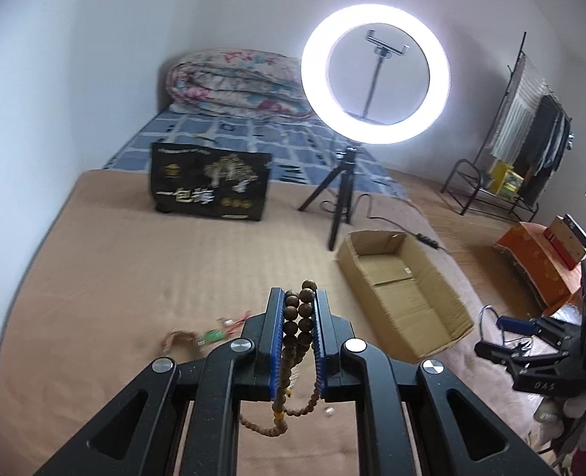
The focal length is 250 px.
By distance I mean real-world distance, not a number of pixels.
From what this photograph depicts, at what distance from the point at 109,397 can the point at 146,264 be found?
0.226 metres

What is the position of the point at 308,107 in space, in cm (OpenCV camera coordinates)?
(7.1, -62.2, 110.0)

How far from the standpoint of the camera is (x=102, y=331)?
0.261 metres

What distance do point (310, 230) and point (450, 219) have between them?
149.4 centimetres

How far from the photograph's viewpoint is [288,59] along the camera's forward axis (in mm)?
945

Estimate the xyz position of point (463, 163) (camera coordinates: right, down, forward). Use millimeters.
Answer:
(1486, -646, 1791)

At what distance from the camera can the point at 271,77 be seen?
3.087ft

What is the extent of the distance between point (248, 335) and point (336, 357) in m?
0.032

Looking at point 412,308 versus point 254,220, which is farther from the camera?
point 254,220

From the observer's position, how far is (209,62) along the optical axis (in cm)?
84.1

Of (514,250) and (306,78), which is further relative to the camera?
(514,250)

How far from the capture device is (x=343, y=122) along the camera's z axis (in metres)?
0.400

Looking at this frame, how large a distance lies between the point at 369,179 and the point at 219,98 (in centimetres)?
73.4

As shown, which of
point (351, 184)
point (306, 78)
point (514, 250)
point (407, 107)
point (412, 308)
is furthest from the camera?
point (514, 250)

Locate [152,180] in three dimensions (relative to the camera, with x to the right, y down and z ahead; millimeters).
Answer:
(-266, -109, 422)

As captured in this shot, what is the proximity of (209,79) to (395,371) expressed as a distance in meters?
1.174

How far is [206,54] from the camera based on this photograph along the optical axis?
835mm

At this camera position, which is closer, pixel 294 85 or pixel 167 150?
pixel 167 150

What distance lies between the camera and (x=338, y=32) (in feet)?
0.966

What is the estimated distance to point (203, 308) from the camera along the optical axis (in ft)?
1.129

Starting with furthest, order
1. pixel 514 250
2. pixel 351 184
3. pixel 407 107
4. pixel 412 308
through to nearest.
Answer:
pixel 514 250, pixel 351 184, pixel 412 308, pixel 407 107

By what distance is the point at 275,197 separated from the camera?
1.989ft

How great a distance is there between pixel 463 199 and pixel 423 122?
201.8cm
